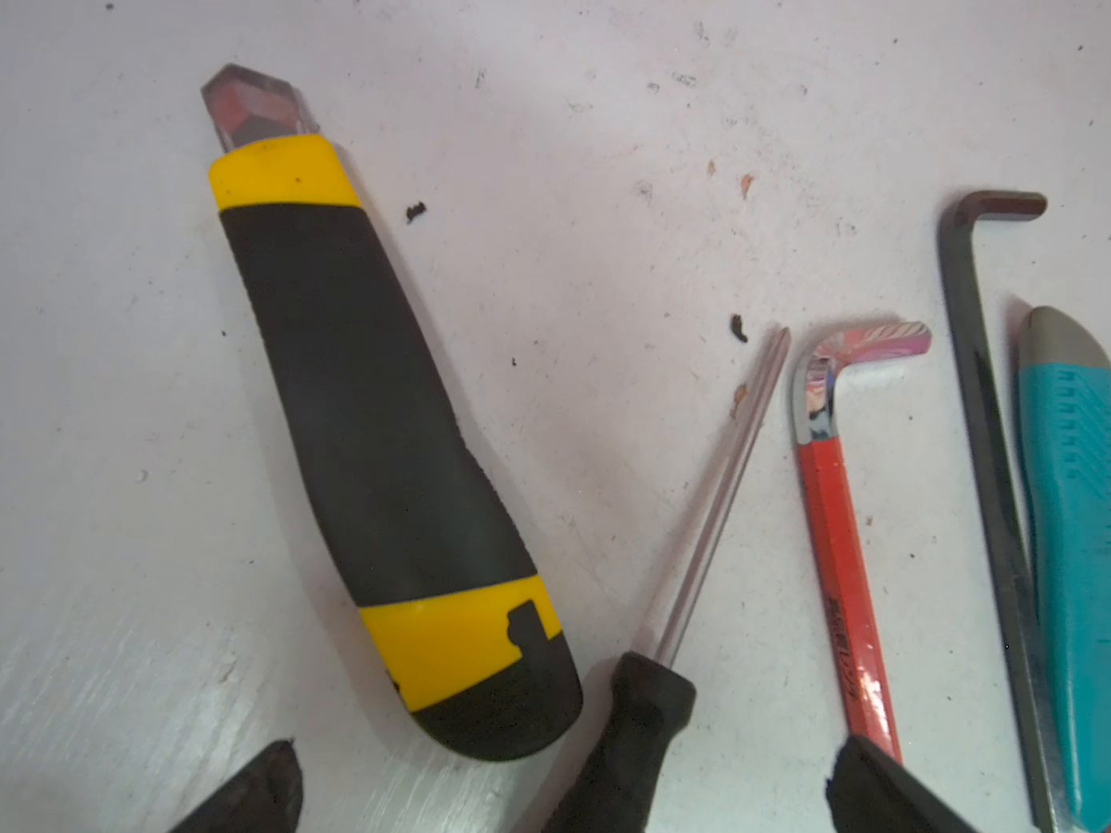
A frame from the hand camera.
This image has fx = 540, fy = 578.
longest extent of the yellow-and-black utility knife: 16.1cm
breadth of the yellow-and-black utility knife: 3.4cm
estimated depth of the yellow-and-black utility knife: 11.5cm
